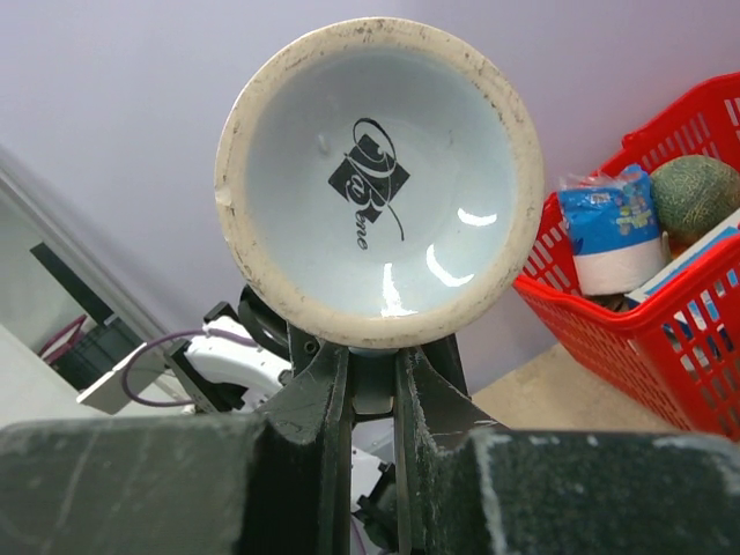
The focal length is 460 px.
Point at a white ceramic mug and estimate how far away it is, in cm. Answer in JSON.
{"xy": [382, 174], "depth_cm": 9.7}
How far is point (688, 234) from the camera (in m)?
0.585
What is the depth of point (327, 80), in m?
0.088
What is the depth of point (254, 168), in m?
0.088
